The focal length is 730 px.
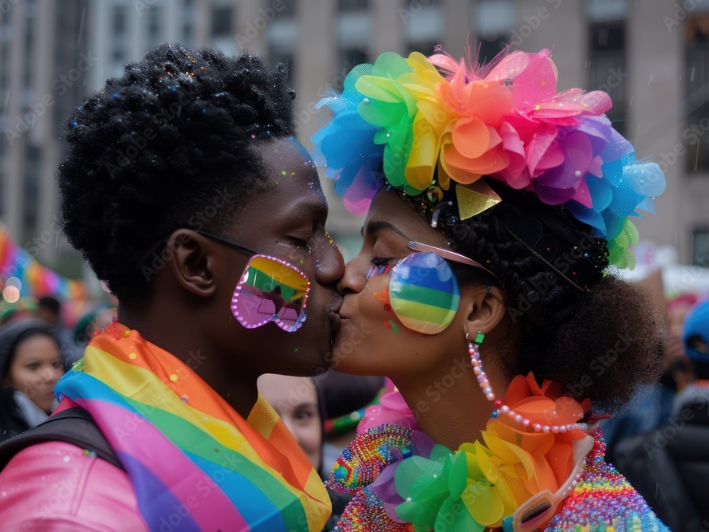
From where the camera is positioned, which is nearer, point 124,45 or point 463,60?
point 463,60

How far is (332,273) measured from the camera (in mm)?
2280

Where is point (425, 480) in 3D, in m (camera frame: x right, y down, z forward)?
(0.23, 0.69, 2.34)

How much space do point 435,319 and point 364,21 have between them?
25.2 meters

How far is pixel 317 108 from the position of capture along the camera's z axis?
264 centimetres

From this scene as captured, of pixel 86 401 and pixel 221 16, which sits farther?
pixel 221 16

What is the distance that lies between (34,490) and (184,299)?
2.11 feet

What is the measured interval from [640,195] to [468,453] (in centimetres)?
103

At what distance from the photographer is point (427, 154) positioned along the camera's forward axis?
2.32 metres

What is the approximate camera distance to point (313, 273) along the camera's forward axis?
2167mm

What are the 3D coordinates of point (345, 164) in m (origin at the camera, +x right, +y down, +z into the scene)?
(-0.03, -0.36, 2.61)

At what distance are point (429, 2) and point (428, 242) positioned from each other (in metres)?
24.6

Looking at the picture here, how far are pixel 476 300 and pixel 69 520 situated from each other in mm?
1432

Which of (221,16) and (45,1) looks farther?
(45,1)

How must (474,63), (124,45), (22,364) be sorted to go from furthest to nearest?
1. (124,45)
2. (22,364)
3. (474,63)

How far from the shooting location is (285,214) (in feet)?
6.84

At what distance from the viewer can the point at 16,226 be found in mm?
43995

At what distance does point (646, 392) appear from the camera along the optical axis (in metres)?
2.85

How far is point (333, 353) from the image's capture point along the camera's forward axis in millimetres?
2393

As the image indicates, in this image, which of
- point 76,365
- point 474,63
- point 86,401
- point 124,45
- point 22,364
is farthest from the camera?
point 124,45

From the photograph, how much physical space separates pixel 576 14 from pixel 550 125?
2271 cm

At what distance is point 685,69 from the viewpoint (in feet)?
75.2

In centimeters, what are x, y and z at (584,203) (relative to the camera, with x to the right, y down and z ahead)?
(74, -20, 233)
